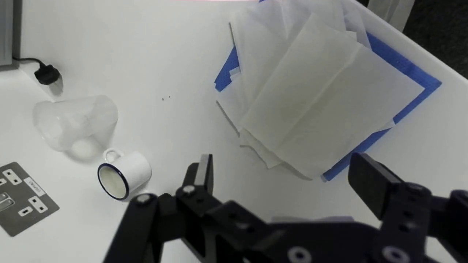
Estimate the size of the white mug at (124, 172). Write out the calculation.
True size ≈ 11.5 cm
Opposite edges: (106, 150), (136, 188)
Size in pixels = √((136 - 106)² + (188 - 150)²) = 48 px
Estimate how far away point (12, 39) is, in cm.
64.3
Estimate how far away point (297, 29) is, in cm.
33.7
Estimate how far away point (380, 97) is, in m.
0.311
